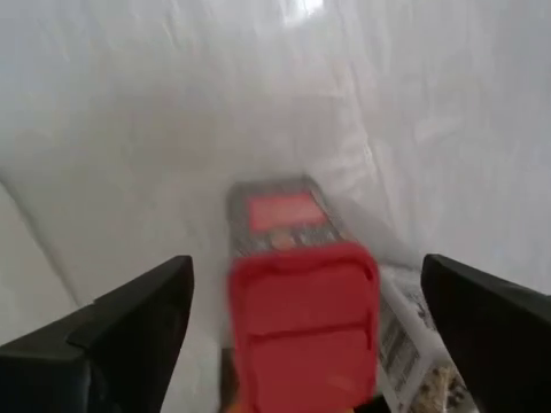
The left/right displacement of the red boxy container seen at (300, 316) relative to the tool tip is 0.4 cm to the left.
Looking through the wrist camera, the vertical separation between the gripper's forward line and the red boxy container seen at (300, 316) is 0.8 cm down.
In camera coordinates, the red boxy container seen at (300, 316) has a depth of 10.4 cm.
